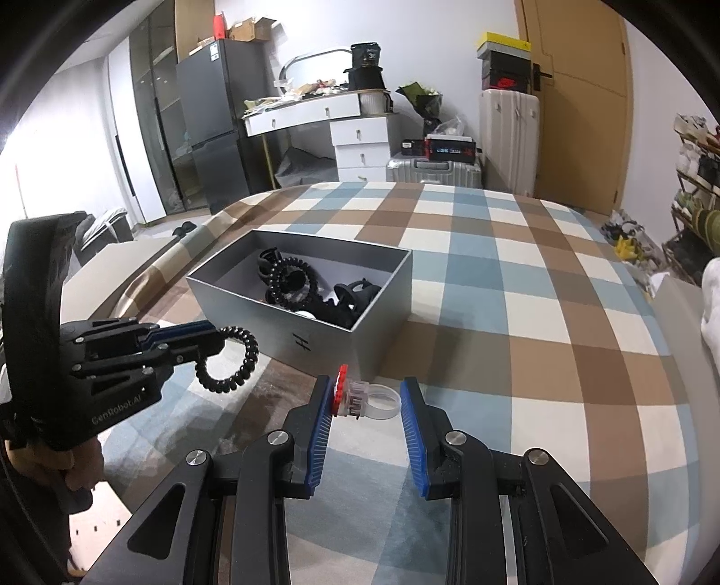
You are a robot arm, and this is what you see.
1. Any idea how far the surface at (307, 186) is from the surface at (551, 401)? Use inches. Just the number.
24.4
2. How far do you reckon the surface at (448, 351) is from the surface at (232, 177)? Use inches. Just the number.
81.7
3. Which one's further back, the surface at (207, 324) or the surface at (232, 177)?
surface at (232, 177)
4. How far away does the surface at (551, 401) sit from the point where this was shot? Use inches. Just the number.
6.4
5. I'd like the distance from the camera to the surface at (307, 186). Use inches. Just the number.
23.1
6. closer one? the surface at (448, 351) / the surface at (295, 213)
surface at (448, 351)
